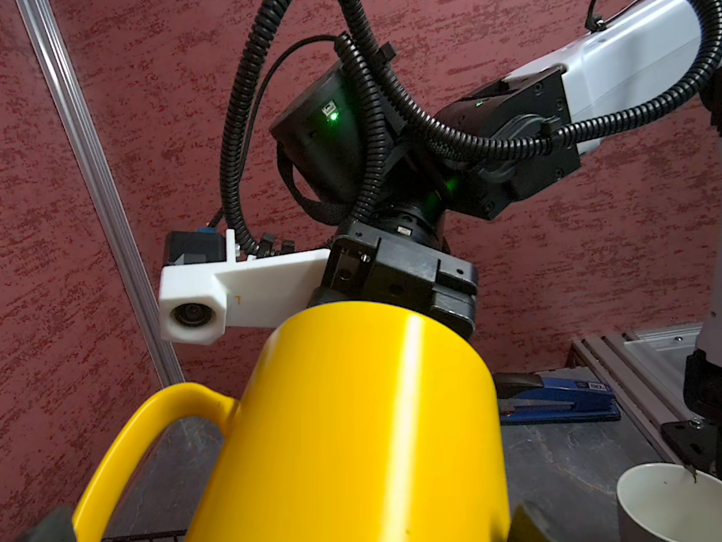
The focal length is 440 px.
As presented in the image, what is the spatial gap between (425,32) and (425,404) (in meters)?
0.644

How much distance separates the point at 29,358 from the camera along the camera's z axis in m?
0.508

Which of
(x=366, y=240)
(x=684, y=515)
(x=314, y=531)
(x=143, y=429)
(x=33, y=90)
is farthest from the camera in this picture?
(x=33, y=90)

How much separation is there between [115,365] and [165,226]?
9.54 inches

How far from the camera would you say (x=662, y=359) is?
716mm

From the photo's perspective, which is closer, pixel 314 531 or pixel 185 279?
pixel 314 531

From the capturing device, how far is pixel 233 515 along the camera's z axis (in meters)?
0.089

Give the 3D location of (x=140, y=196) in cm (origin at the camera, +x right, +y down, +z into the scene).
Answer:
(-39.5, -12.5, 72.6)

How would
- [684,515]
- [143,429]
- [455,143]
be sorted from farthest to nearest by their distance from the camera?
[684,515]
[455,143]
[143,429]

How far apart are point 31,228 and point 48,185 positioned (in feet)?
0.262

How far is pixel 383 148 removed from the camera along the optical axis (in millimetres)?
240

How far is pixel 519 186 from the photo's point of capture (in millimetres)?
266

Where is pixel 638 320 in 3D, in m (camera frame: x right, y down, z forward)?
(0.434, 0.075, 0.784)

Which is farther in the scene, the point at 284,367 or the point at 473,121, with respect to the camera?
the point at 473,121

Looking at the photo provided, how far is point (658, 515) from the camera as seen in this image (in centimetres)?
42.3

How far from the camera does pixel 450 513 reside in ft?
0.306

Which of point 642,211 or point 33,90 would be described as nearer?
point 33,90

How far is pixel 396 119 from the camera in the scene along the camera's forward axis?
24.5 cm

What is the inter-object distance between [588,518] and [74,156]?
2.777 feet

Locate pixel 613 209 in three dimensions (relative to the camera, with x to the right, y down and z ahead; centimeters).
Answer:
(36.7, -8.5, 72.6)

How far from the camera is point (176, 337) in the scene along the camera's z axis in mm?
203

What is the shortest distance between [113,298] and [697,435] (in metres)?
0.835

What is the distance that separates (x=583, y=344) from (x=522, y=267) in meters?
0.159
